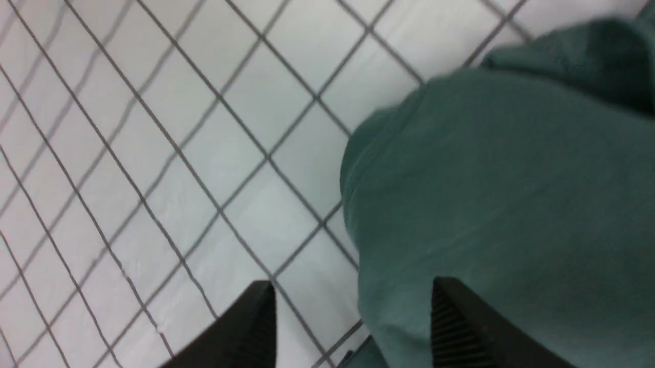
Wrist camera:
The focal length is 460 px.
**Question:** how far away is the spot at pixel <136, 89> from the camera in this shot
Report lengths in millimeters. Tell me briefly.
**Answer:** The depth of the spot at pixel <136, 89> is 349 millimeters.

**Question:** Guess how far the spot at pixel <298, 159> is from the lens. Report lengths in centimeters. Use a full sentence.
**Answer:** Looking through the camera, the spot at pixel <298, 159> is about 27 centimeters away.

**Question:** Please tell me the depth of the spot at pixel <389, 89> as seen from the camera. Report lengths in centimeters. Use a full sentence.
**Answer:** Measured from the camera, the spot at pixel <389, 89> is 25 centimeters away.

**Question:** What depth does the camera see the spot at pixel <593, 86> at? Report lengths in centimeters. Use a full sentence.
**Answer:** From the lens, the spot at pixel <593, 86> is about 20 centimeters away.

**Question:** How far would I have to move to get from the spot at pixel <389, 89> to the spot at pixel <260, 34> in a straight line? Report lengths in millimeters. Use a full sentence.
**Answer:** A straight line from the spot at pixel <389, 89> to the spot at pixel <260, 34> would be 100 millimeters long.

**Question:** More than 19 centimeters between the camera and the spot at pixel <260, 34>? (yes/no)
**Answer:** Yes

